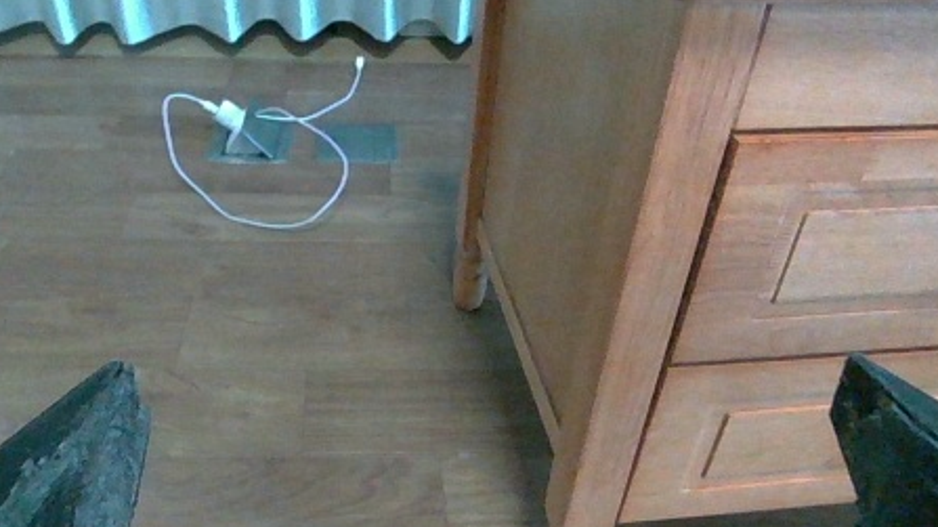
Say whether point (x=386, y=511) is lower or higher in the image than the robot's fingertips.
lower
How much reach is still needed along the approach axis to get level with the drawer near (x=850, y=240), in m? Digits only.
0.306
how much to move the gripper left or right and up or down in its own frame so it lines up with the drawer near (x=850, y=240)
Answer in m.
0.235 right, 0.159 down
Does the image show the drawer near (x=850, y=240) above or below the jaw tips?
above
